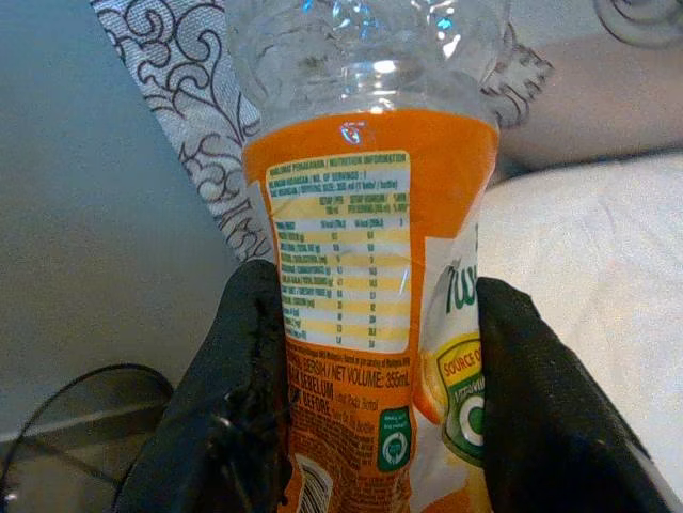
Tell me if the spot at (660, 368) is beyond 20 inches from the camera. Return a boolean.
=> False
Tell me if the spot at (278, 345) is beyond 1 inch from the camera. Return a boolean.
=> True
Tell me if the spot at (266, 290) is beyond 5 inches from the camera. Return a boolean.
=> False
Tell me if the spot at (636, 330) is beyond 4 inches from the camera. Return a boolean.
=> True
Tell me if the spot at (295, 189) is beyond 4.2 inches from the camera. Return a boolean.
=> False
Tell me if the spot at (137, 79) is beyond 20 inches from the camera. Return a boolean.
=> False
